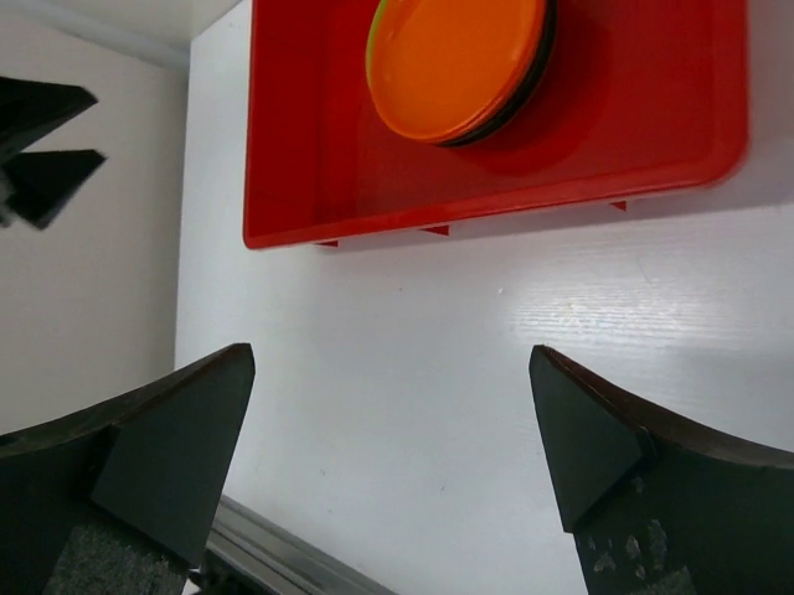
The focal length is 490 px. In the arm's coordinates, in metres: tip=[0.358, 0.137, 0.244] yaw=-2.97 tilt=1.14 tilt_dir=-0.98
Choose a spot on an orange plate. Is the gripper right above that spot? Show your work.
Orange plate: pixel (448, 61)
Where the gripper would land: (635, 350)
Offset right in the picture ~ -0.107 m
Offset up in the picture ~ 0.220 m
Picture right, in the arm's axes = (cos(yaw), sin(yaw)) = (cos(-2.97), sin(-2.97)) = (-0.985, -0.171)
Picture up, in the arm's axes = (-sin(yaw), cos(yaw)) = (0.171, -0.985)
Move = offset right * picture right + offset up * picture up = -0.107 * (-0.985, -0.171) + 0.220 * (0.171, -0.985) = (0.143, -0.198) m
Goal = tip + move = (0.358, 0.137) + (0.143, -0.198) = (0.501, -0.061) m
Distance to move = sqrt(0.143**2 + (-0.198)**2) = 0.244 m
Lined up (within 0.02 m)? 0.244 >= 0.02, so no
